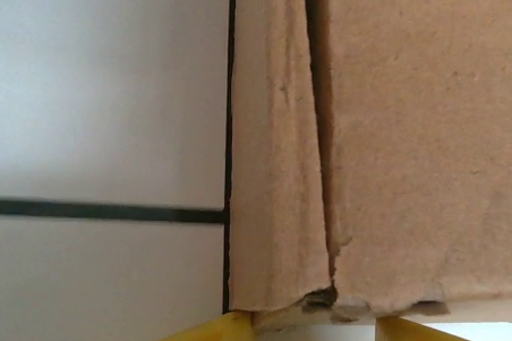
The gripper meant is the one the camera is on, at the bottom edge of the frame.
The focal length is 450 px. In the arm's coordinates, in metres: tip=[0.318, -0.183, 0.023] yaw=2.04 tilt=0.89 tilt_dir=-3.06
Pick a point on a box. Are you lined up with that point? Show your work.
Box: pixel (495, 104)
Where the gripper would land, going straight down: (291, 337)
Error right in the picture ≈ 0.017 m
Error up in the picture ≈ 0.038 m
Picture right, in the arm's axes = (cos(yaw), sin(yaw)) = (cos(2.04), sin(2.04)) = (-0.452, 0.892)
Picture up, in the arm's axes = (-sin(yaw), cos(yaw)) = (-0.892, -0.452)
Move = error right × picture right + error up × picture up = 0.017 × (-0.452, 0.892) + 0.038 × (-0.892, -0.452) = (-0.042, -0.002) m
New position = tip + move = (0.318, -0.183) + (-0.042, -0.002) = (0.276, -0.185) m
Length of the move = √((-0.042)² + (-0.002)²) = 0.042 m
Lined up (within 0.02 m)? 0.042 ≥ 0.02, so no
